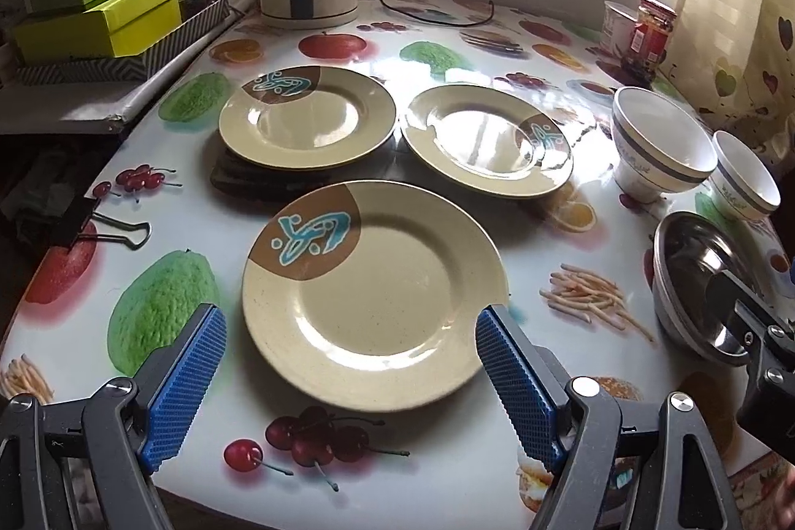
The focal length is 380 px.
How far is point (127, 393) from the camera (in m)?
0.066
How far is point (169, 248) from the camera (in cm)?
23.2
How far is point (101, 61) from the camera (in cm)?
37.5
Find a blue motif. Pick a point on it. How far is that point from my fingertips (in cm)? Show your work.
Where the fingertips would meet: at (347, 308), depth ~ 13.1 cm
Blue motif: at (335, 225), depth ~ 23.7 cm
Forward = object depth - fingertip depth = 23.7 - 13.1 = 10.6 cm
Right of the fingertips ~ -0.8 cm
Down from the fingertips ~ -2.5 cm
Distance = sqrt(forward**2 + right**2 + down**2) = sqrt(10.6**2 + (-0.8)**2 + (-2.5)**2) = 10.9 cm
